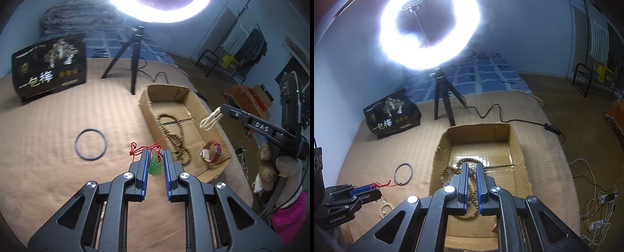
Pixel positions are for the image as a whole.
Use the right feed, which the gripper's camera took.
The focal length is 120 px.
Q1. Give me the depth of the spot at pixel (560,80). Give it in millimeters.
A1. 1243 mm

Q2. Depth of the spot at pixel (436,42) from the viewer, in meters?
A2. 0.210 m

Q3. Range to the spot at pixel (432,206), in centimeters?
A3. 6.1 cm

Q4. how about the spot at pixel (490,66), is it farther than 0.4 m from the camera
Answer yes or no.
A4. Yes

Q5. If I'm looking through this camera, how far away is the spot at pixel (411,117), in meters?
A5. 0.395 m

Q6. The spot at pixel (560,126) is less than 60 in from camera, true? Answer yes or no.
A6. Yes

